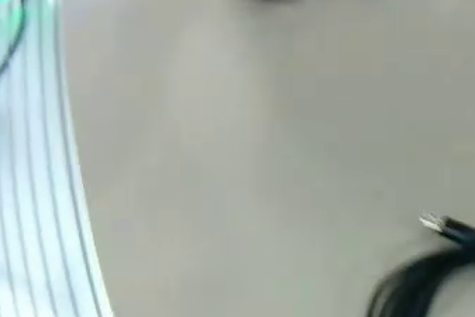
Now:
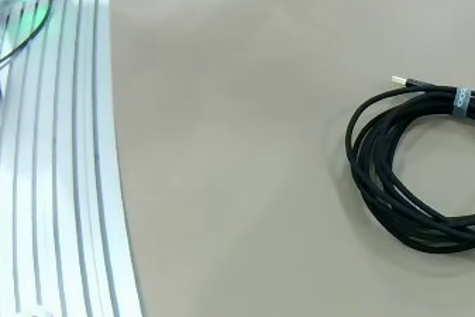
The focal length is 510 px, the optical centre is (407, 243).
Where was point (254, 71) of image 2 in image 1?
[250, 195]
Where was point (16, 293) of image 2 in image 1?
out of view
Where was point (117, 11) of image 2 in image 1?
[78, 88]
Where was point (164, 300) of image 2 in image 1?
out of view
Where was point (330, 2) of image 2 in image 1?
[338, 63]
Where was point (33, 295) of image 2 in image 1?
out of view
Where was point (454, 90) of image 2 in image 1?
out of view
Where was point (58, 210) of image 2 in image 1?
[75, 286]
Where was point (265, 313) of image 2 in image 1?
out of view
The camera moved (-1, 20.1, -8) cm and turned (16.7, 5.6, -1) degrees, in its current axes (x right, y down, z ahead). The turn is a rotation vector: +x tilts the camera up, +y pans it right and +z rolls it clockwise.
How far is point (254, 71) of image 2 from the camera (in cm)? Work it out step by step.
Match in image 1: (250, 195)
Lens distortion: too large to triangulate
Depth by eye ≈ 39.0 cm
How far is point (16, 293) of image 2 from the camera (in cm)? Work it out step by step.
Match in image 1: out of view, so can't triangulate
Depth by eye ≈ 42.6 cm
